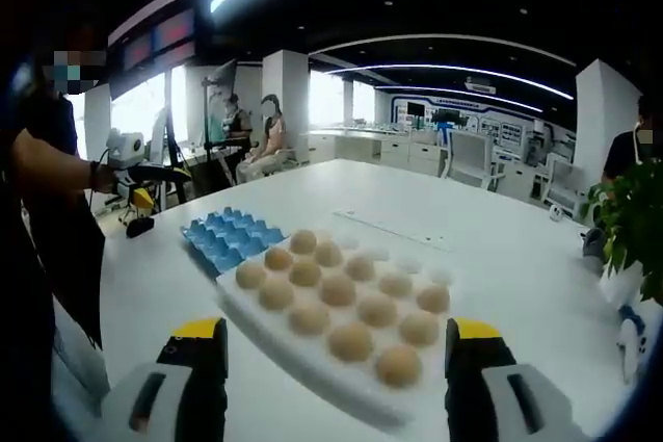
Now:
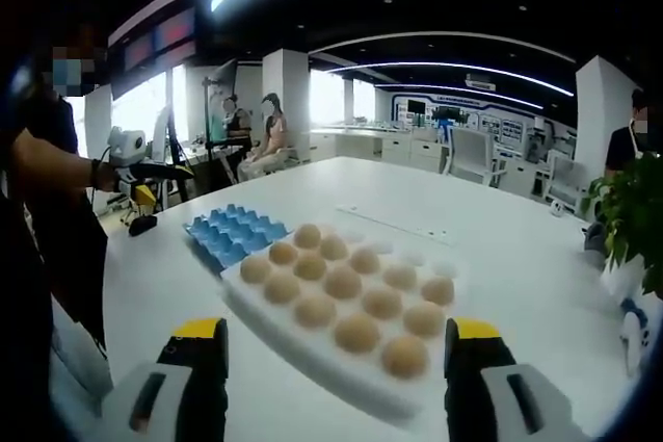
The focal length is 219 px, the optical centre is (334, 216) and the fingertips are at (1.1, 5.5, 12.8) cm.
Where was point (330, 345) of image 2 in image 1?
[324, 354]
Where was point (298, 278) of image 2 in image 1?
[293, 284]
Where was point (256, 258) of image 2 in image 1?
[252, 263]
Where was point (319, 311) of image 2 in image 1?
[313, 318]
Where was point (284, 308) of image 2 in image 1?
[278, 315]
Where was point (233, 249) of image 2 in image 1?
[229, 253]
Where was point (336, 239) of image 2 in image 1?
[331, 246]
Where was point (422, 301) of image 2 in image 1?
[417, 309]
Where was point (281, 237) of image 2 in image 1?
[277, 242]
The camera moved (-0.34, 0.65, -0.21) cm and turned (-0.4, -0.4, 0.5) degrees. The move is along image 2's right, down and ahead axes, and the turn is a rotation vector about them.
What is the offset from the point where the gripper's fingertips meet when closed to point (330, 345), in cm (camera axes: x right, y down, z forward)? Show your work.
Match in image 1: (324, 354)
Lens distortion: too large to triangulate
Depth by eye ~ 17.5 cm
Right of the camera ~ -0.3 cm
Down from the camera ~ 11.8 cm
Offset = (right, down, depth) - fingertips = (-0.3, 11.8, 17.5) - (1.1, 5.5, 12.8) = (-1.4, 6.3, 4.7) cm
Would closing now pinch that exact spot? no
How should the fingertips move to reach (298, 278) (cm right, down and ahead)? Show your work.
Match in image 1: (293, 284)
Lens distortion: small
With the camera's turn undone = (293, 284) rotated by (0.4, 0.4, -0.5) degrees = (295, 283)
Parallax in y = 283 - 278 = 5 px, too small to triangulate
Depth by eye ~ 26.2 cm
Right of the camera ~ -4.4 cm
Down from the camera ~ 7.6 cm
Offset = (right, down, depth) - fingertips = (-4.4, 7.6, 26.2) - (1.1, 5.5, 12.8) = (-5.5, 2.1, 13.4) cm
Would closing now pinch that exact spot? no
